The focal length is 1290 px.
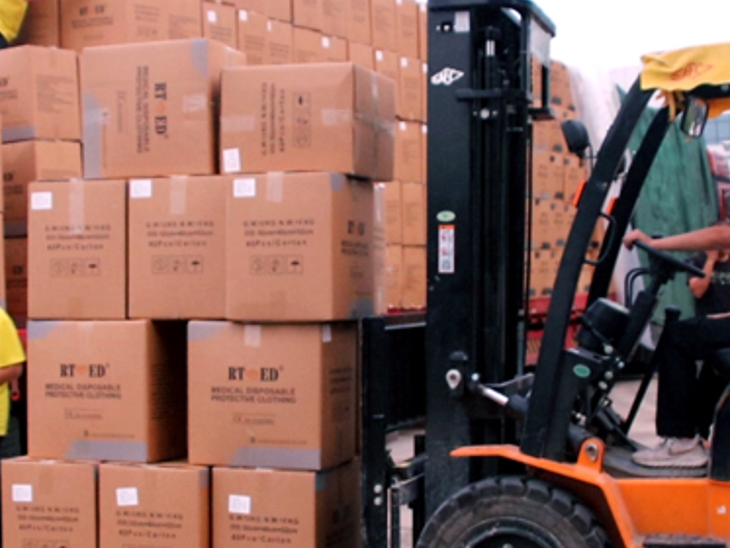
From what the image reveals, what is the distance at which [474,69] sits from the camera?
4778mm

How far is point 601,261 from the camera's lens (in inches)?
182

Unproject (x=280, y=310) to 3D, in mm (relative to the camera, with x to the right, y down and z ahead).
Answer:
(-309, 133, 4755)

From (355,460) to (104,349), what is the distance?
1073 mm

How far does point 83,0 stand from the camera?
23.9ft

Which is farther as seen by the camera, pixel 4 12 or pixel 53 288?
pixel 4 12

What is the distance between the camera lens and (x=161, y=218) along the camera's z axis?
4998mm

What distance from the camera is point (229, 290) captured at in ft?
15.8

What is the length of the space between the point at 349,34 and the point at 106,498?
521 cm

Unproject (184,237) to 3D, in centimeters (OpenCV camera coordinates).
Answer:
(-69, -14, 496)

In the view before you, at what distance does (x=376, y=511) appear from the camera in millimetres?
4661

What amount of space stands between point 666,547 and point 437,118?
1714 millimetres

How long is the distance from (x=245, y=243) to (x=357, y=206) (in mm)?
453

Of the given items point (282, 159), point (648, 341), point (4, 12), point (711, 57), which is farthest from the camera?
point (648, 341)

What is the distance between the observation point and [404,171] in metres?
9.94

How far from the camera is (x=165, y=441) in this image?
509 cm

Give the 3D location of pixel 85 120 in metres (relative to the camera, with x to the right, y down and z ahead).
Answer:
(-1.12, -0.62, 5.21)

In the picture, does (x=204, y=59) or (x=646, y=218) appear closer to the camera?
(x=204, y=59)

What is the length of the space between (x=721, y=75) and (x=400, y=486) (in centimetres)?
186

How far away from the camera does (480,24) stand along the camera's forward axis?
4.78 m

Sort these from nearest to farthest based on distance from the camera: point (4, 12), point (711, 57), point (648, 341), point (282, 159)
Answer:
1. point (711, 57)
2. point (282, 159)
3. point (4, 12)
4. point (648, 341)

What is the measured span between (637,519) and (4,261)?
14.0 ft
